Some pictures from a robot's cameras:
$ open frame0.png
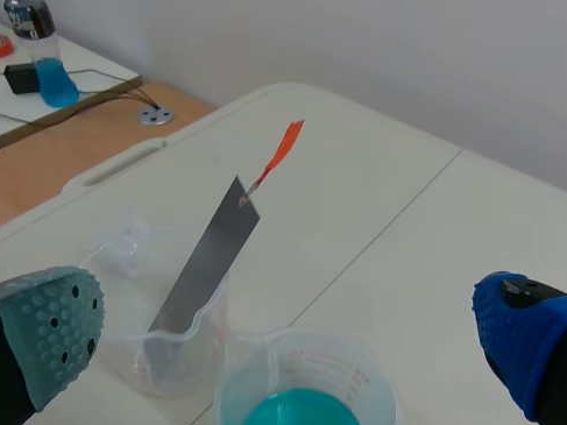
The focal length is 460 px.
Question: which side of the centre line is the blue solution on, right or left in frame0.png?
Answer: left

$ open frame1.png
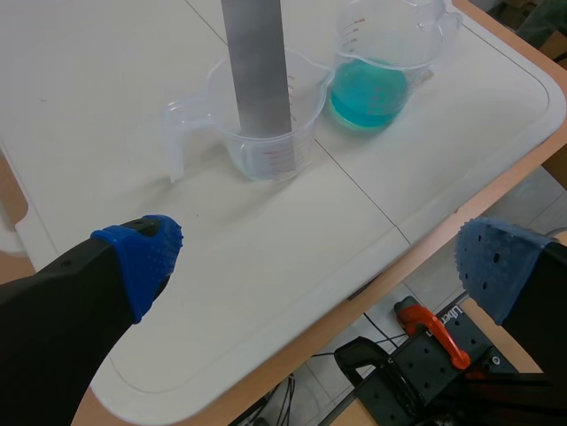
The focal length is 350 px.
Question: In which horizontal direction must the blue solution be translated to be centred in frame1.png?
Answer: left

